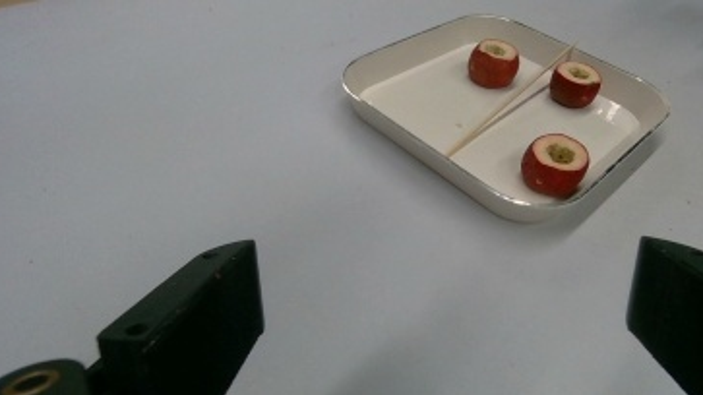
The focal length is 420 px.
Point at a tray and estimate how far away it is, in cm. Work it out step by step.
Location: (417, 99)
Endpoints: (405, 39), (622, 181)
Size in the image = √((622 - 405)² + (181 - 39)²) = 259 px
Real size ≈ 15.5 cm
Depth = focal length × real size / size in the image = 420 × 15.5 / 259 = 25.1 cm
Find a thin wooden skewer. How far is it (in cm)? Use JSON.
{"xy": [496, 117], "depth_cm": 24.5}
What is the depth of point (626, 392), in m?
0.147
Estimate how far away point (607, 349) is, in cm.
15.7
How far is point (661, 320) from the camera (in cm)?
8.2
